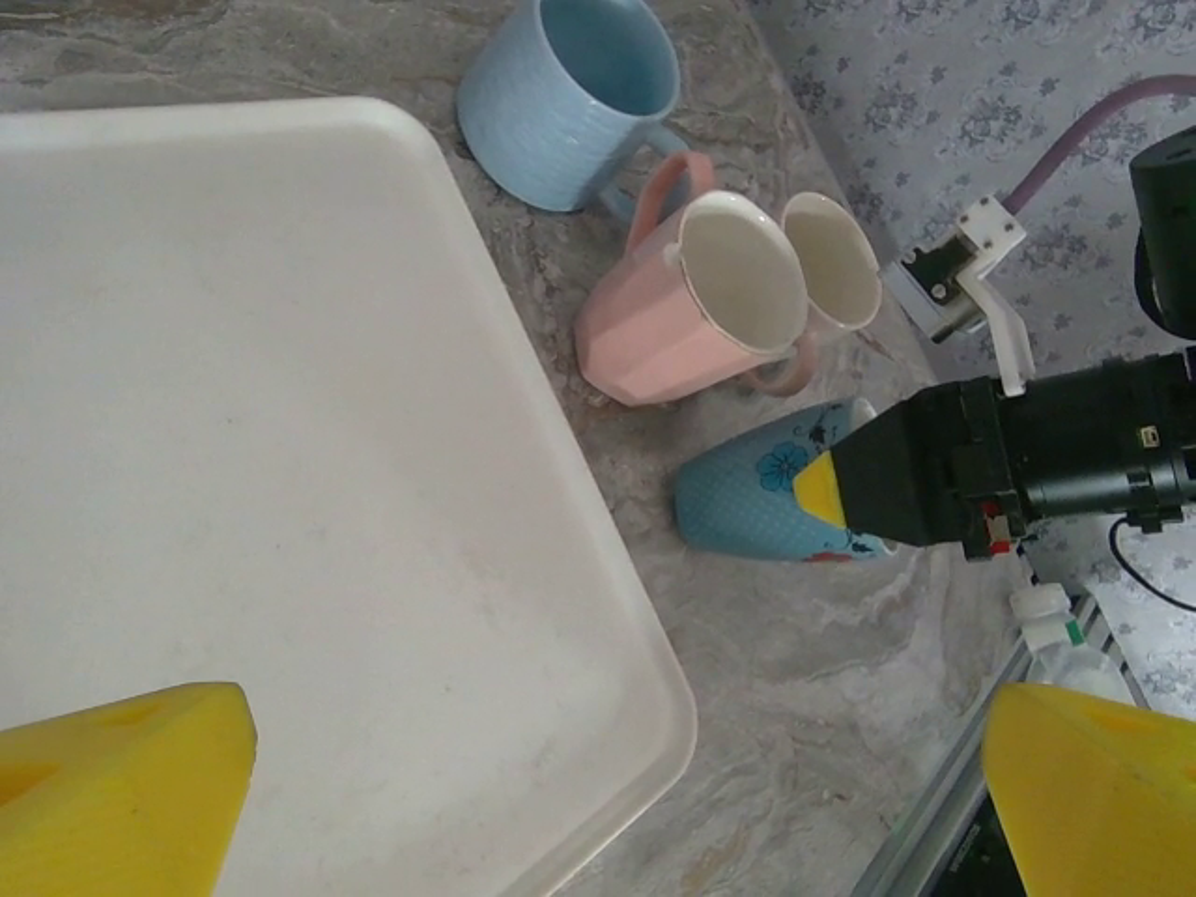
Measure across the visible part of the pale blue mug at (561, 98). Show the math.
Actual size ≈ 12.5 cm
Opposite edges: (472, 155), (665, 33)
Apparent size = √((665 - 472)² + (155 - 33)²) = 228 px
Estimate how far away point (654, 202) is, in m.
0.399
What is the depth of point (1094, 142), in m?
0.551
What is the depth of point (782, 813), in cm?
41.6
